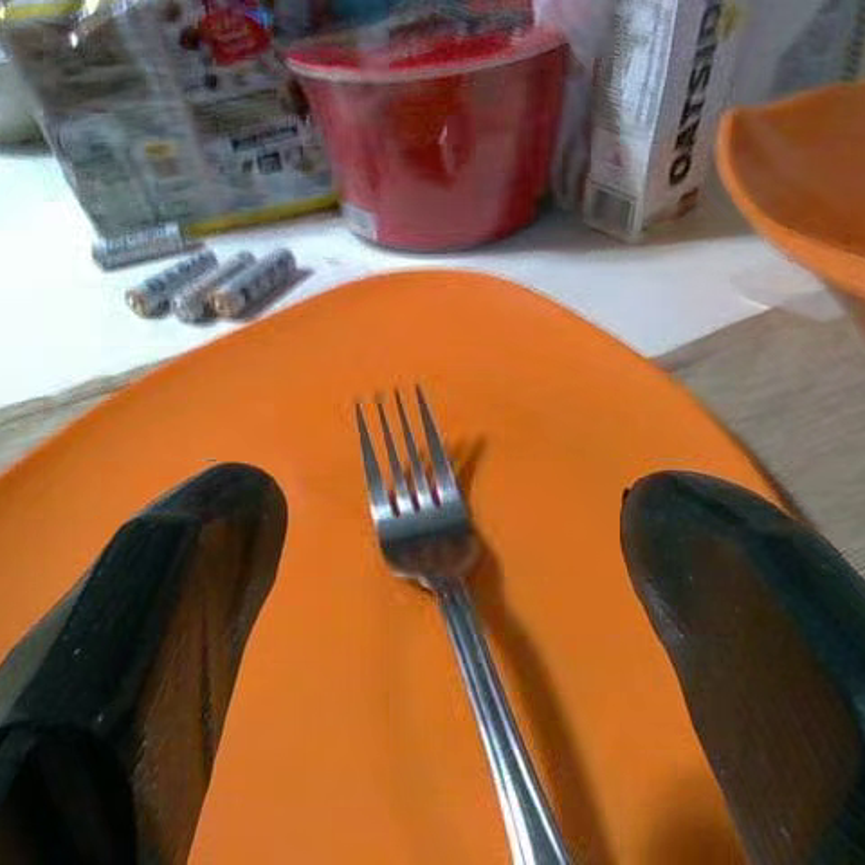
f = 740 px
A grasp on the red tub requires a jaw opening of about 9.9 centimetres.
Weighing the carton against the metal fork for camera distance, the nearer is the metal fork.
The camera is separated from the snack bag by 33.1 centimetres.
